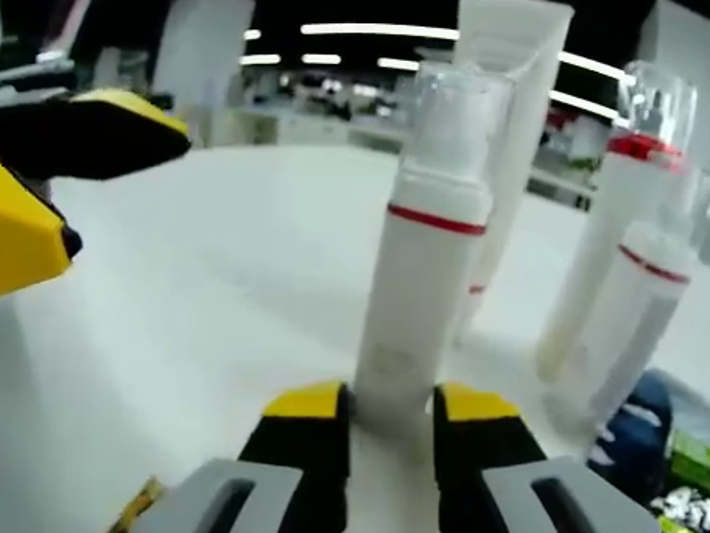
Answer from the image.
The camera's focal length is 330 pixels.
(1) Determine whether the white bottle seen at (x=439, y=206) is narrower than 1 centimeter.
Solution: No.
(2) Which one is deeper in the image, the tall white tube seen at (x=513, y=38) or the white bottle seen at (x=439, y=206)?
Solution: The tall white tube.
